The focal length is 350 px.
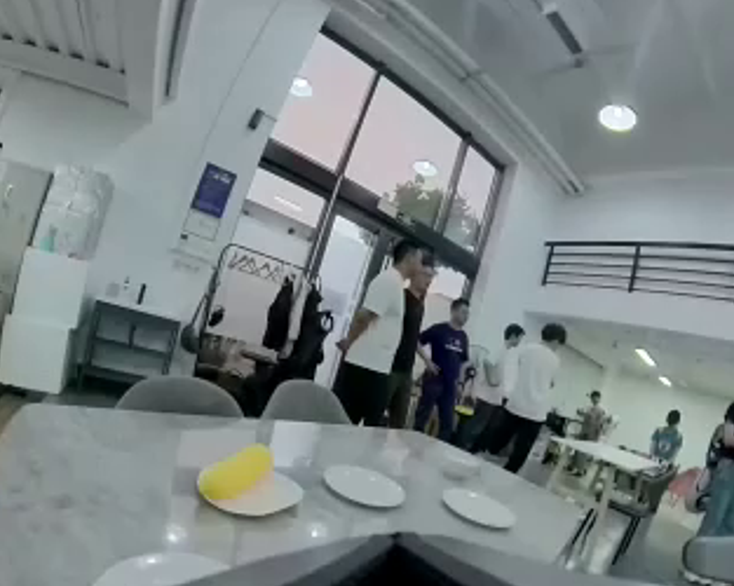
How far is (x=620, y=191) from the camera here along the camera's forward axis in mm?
5246

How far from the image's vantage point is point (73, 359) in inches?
90.51

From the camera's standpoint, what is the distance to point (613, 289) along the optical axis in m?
4.797

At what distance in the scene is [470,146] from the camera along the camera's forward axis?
542.8 centimetres

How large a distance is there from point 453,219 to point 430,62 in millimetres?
2211

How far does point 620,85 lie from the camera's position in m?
4.025

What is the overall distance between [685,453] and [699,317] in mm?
3061

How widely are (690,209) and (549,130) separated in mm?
2487

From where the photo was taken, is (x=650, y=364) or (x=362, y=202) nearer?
(x=362, y=202)

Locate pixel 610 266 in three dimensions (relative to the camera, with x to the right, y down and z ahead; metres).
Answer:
(3.839, -0.560, 4.968)

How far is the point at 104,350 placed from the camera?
2.554m

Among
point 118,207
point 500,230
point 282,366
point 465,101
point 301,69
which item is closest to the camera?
point 282,366

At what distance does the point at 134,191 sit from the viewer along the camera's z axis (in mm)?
2789

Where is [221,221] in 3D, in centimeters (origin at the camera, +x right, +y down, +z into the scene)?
(-133.9, -68.8, 321.8)

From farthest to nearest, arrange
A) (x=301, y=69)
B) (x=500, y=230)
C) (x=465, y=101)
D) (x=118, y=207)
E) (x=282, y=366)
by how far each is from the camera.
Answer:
(x=500, y=230) > (x=465, y=101) > (x=301, y=69) > (x=118, y=207) > (x=282, y=366)

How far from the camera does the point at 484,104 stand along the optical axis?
493.4 centimetres

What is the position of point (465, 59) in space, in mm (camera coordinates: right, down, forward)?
(1211, -3070, 4229)

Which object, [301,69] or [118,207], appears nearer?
[118,207]

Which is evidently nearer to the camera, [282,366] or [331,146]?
[282,366]

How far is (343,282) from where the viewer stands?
4.308 meters

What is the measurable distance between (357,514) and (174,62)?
10.744 ft

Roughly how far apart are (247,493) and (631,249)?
6156 mm

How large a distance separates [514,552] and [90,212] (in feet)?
10.516
